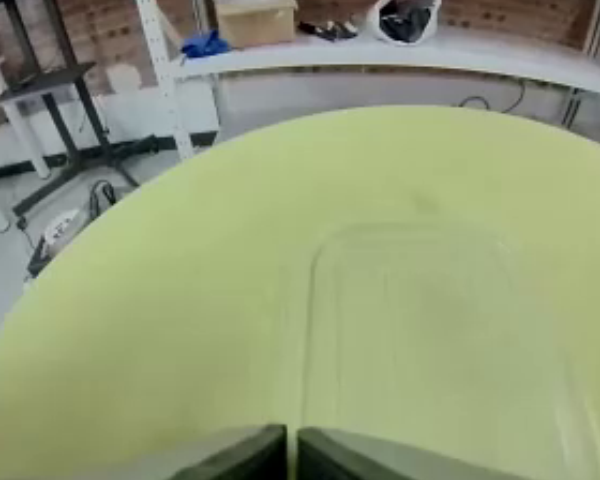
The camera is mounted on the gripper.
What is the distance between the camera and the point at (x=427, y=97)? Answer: Maybe 65.1 in.
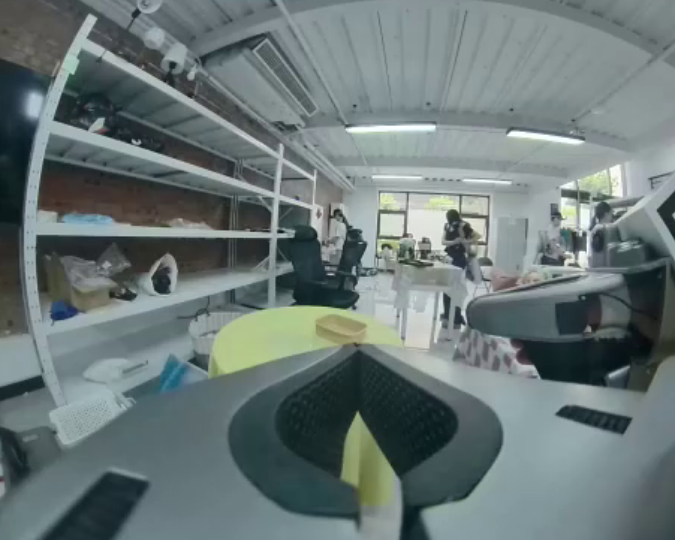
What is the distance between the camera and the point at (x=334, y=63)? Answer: Maybe 73.8 in.
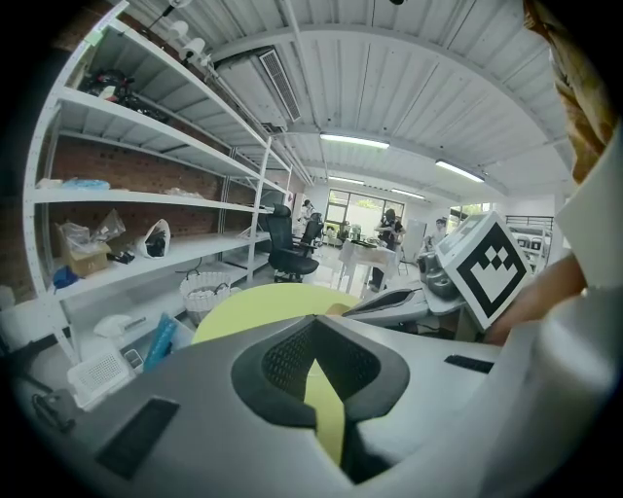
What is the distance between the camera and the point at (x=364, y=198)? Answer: Maybe 209.5 in.
